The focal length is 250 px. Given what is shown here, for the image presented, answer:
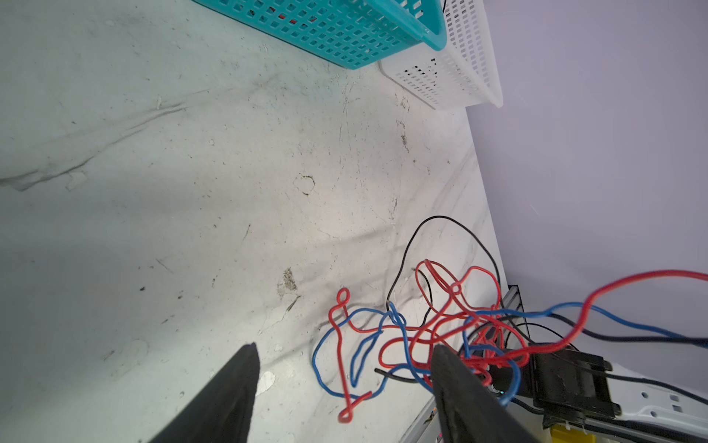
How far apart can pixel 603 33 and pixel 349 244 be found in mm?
696

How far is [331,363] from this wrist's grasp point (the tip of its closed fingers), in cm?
14.7

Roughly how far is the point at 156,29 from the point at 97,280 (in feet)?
0.52

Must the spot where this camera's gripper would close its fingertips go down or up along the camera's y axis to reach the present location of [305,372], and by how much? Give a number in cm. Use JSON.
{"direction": "down", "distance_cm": 6.7}

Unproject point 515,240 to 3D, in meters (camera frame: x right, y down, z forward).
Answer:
(0.440, 0.055, 0.653)

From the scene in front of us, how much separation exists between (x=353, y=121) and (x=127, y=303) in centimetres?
26.4

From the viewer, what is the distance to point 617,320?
543 mm

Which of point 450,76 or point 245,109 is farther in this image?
point 450,76

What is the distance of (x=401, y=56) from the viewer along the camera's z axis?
1.102 ft

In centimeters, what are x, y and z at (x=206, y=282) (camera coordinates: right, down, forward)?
(-9.4, 4.0, 16.7)

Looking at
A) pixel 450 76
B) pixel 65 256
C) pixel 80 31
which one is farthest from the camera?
pixel 450 76

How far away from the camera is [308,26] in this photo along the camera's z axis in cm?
22.4

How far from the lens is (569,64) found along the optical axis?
0.55m

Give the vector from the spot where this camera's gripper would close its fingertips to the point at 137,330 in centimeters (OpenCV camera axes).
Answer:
(-11.7, 0.8, 4.5)

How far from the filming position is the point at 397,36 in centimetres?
24.2

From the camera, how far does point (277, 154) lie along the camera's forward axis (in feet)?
0.74

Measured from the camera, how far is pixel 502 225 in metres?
0.67

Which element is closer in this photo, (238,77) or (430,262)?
(238,77)

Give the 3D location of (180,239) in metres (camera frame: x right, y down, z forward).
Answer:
(-0.108, 0.013, 0.161)

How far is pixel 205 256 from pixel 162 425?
3.54 inches

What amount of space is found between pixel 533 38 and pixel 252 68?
0.70 metres

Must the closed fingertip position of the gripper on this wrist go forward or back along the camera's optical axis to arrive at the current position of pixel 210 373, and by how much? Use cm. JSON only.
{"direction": "forward", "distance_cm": 6.5}

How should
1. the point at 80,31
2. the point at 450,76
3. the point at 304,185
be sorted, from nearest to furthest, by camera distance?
the point at 80,31 → the point at 304,185 → the point at 450,76

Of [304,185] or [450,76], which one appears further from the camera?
[450,76]

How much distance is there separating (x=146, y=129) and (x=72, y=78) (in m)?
0.04

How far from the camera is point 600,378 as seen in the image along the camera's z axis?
0.33 meters

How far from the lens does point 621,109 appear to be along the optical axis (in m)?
0.51
